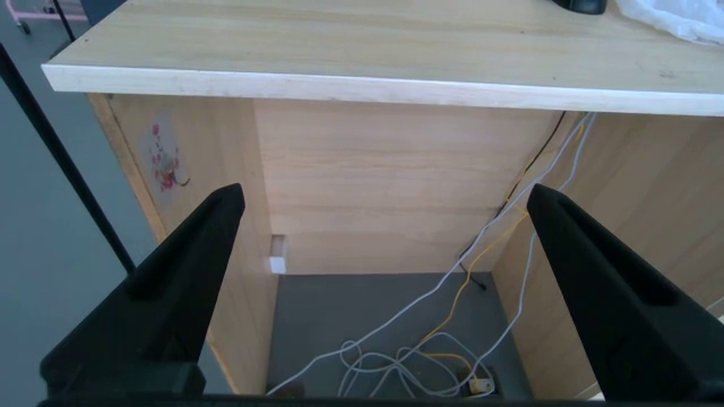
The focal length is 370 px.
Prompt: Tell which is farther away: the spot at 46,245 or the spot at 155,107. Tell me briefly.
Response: I think the spot at 46,245.

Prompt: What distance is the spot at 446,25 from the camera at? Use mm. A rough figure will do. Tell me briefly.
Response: About 321 millimetres from the camera.

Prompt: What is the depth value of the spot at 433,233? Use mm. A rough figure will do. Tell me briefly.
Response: About 1145 millimetres from the camera.

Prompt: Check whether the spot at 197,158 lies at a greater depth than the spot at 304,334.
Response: no

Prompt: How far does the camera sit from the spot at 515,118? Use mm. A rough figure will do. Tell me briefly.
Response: 868 millimetres or so.

